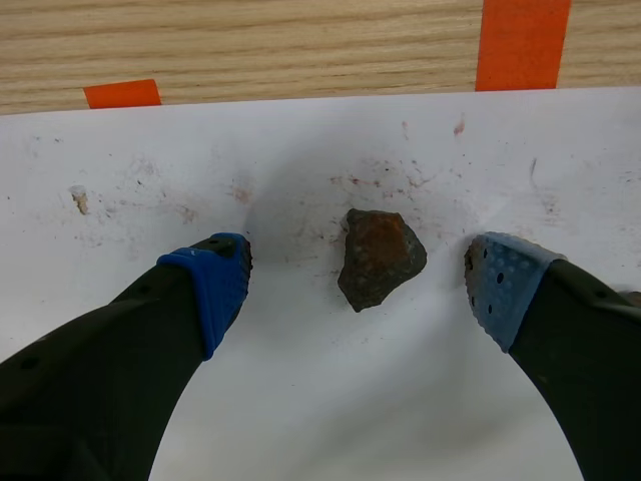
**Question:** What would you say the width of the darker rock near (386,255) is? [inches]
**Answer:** In reality, the darker rock near (386,255) is 1.0 inches wide.

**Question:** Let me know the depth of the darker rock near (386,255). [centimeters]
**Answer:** The range from the camera to the darker rock near (386,255) is 10.8 centimeters.

